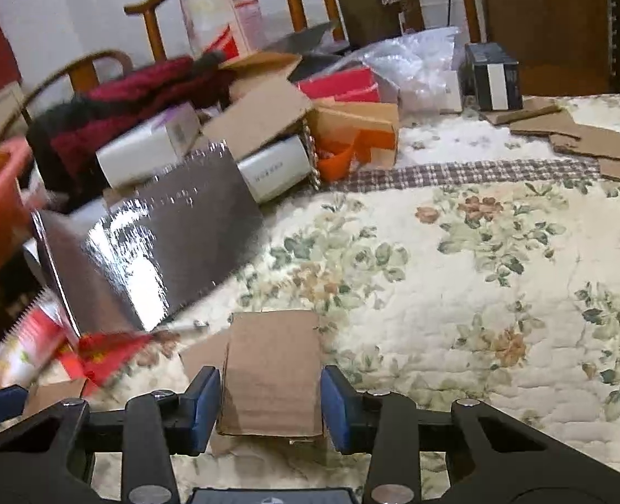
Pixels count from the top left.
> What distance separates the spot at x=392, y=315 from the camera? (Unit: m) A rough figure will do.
0.20 m
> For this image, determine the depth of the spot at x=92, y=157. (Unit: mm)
272 mm
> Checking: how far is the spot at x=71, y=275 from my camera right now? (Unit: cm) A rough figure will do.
20 cm
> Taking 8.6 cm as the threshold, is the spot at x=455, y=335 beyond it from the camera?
Yes
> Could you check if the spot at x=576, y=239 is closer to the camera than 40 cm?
Yes
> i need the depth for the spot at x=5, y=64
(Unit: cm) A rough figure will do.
120 cm
